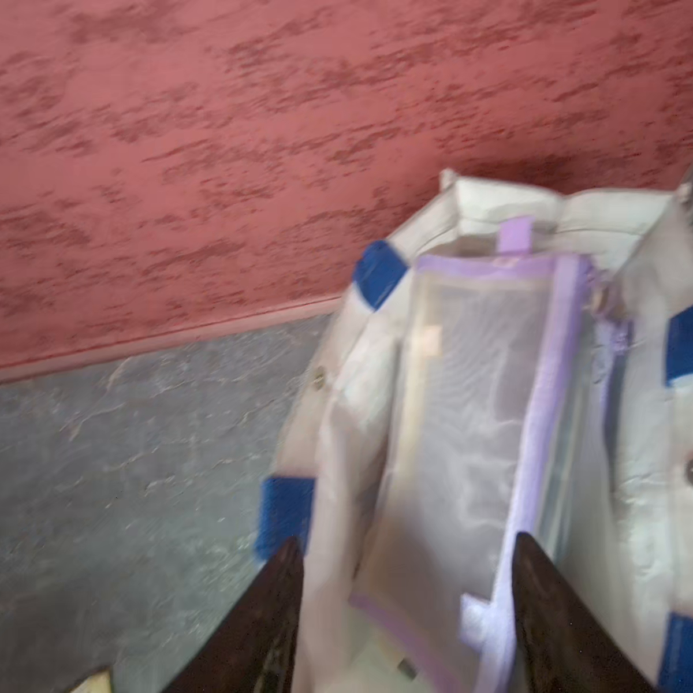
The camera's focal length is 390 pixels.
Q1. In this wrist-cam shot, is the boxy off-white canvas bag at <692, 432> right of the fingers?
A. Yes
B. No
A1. A. Yes

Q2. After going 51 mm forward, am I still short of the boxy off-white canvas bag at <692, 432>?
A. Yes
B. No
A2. A. Yes

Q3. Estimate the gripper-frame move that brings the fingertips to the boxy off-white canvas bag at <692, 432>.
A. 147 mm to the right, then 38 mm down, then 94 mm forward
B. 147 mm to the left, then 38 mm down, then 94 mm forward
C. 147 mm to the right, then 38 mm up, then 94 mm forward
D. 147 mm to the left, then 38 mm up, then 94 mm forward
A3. A. 147 mm to the right, then 38 mm down, then 94 mm forward

